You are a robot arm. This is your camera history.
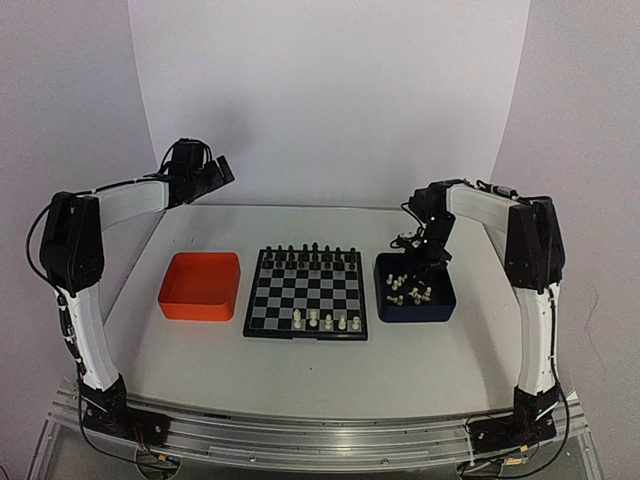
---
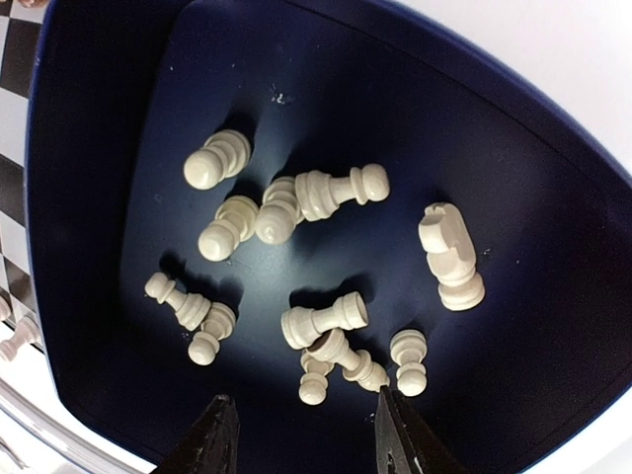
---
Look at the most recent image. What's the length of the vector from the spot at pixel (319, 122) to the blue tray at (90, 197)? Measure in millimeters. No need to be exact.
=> 81 millimetres or so.
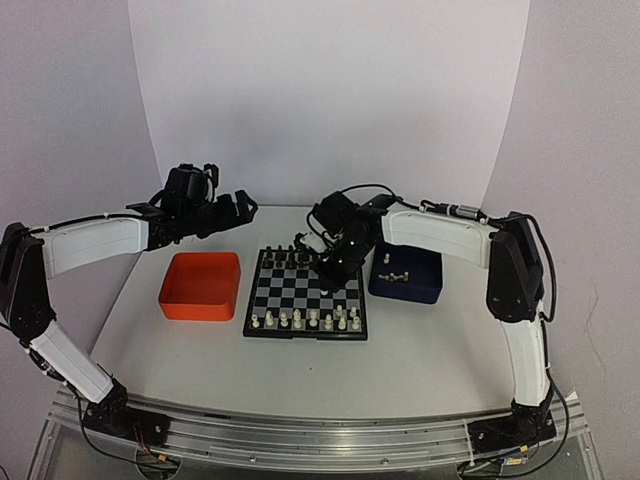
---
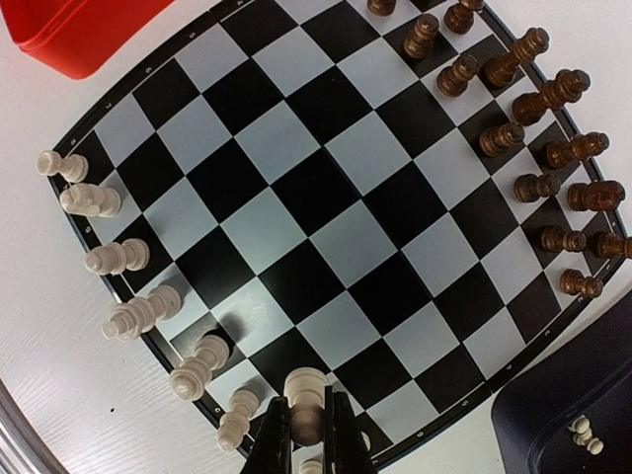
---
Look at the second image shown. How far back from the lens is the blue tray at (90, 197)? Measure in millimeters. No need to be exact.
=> I'd estimate 98 millimetres.
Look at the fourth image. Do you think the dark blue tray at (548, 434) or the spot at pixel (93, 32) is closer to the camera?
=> Looks like the dark blue tray at (548, 434).
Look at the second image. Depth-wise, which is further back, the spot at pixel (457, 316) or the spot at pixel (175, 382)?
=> The spot at pixel (175, 382).
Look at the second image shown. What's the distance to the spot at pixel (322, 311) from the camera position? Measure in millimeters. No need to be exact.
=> 128 millimetres from the camera.
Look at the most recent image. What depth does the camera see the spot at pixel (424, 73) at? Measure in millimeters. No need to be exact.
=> Depth: 158 millimetres.
